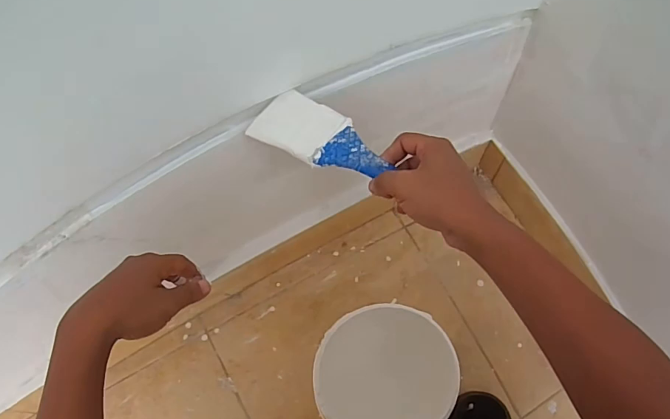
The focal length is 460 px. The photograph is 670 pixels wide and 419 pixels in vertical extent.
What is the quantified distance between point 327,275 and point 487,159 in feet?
1.24

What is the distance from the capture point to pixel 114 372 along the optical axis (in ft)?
2.35

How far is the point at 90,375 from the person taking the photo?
0.923 feet

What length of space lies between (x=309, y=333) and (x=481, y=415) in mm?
317

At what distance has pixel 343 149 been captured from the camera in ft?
1.45

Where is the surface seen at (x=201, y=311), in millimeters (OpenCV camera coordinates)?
(-233, 173, 758)

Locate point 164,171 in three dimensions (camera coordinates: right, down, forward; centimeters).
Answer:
(-18.1, -4.7, 46.5)

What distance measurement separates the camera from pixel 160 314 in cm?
33.7

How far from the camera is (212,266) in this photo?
2.204 feet

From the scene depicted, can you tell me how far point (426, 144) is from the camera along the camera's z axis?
0.40 meters

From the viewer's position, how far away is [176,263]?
39.8 cm

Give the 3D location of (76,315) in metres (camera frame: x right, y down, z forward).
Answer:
(-0.199, 0.073, 0.303)

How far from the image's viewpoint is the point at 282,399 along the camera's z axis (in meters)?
0.69

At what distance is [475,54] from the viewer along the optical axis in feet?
1.91
